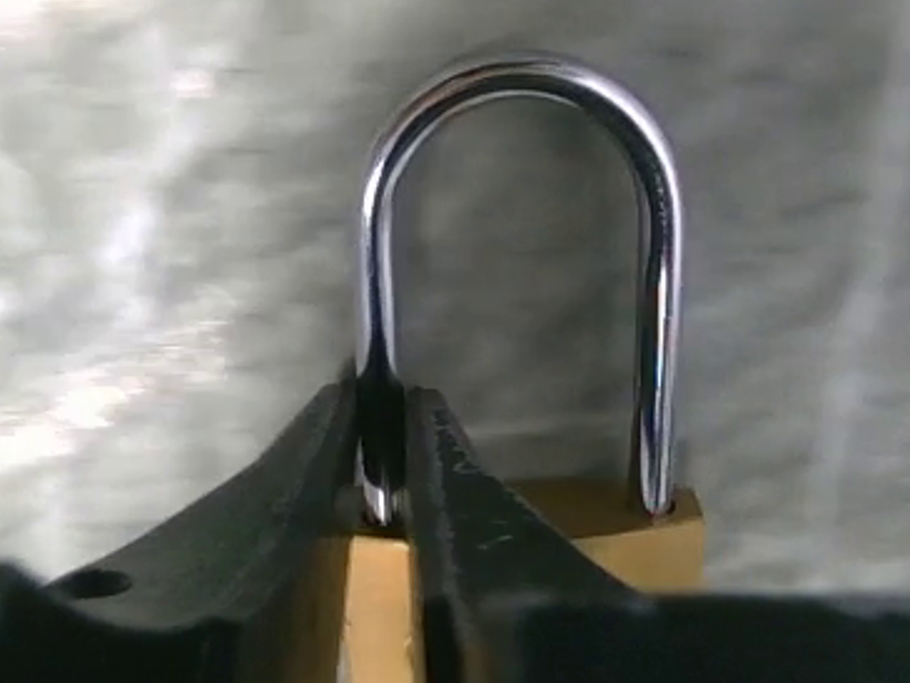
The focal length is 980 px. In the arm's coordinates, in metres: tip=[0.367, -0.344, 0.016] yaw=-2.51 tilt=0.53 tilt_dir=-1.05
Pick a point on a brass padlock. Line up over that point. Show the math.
Brass padlock: at (649, 542)
Spot straight below the gripper: (381, 405)
Gap right in the picture ≈ 0.040 m
Gap up in the picture ≈ -0.018 m
Picture right, in the arm's axes = (cos(yaw), sin(yaw)) = (cos(-2.51), sin(-2.51)) = (-0.807, -0.590)
Picture up, in the arm's axes = (-sin(yaw), cos(yaw)) = (0.590, -0.807)
Move = gap right * picture right + gap up * picture up = 0.040 * (-0.807, -0.590) + (-0.018) * (0.590, -0.807) = (-0.043, -0.009) m
Goal = tip + move = (0.367, -0.344) + (-0.043, -0.009) = (0.324, -0.353) m
Length of the move = sqrt((-0.043)^2 + (-0.009)^2) = 0.044 m
Lined up before the move (within 0.02 m)? 0.044 >= 0.02, so no
